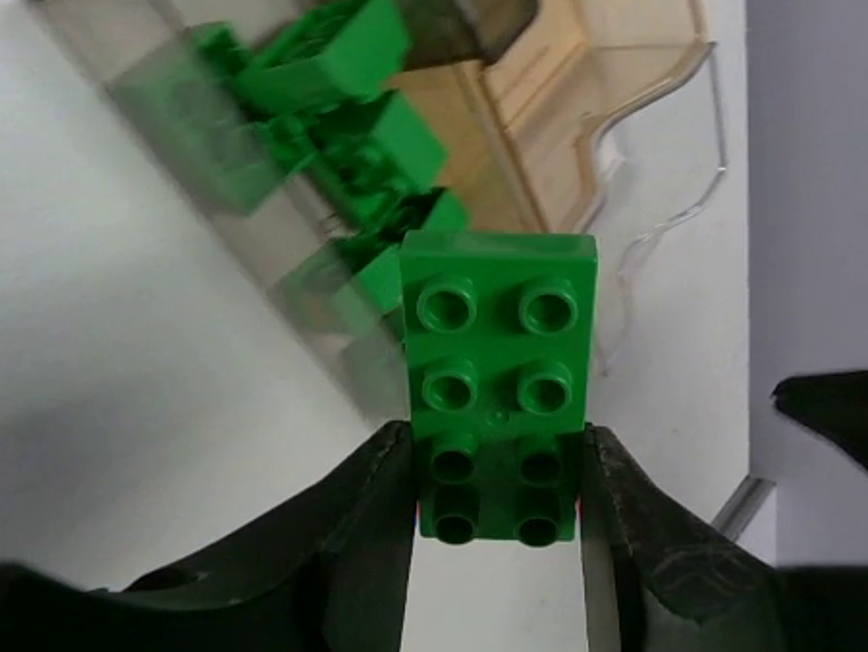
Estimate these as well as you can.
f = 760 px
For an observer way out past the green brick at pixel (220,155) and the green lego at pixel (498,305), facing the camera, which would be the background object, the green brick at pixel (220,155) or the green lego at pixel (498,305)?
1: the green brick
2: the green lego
2

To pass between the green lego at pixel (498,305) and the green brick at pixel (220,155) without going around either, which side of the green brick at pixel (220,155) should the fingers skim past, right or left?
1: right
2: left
1

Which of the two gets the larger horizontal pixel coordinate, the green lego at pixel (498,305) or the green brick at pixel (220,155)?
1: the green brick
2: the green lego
2

